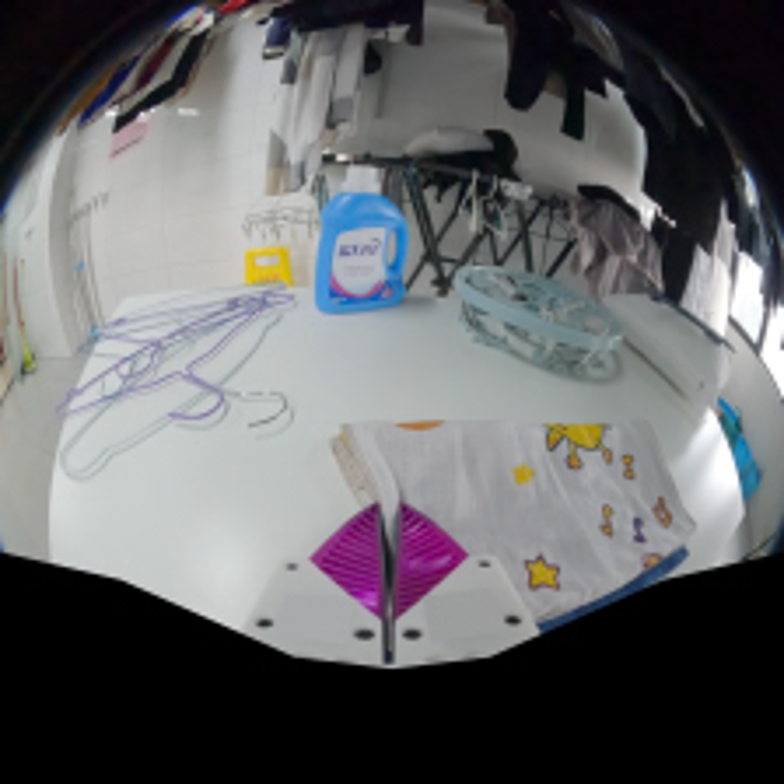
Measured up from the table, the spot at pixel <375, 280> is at 5.2 cm.
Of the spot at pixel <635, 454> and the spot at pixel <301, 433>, the spot at pixel <301, 433> is lower.
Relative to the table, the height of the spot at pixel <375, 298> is 2.0 cm.
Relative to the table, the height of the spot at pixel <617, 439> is 2.3 cm.
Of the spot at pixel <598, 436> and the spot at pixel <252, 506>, the spot at pixel <598, 436> is higher.
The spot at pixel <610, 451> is 2.0 cm above the table.
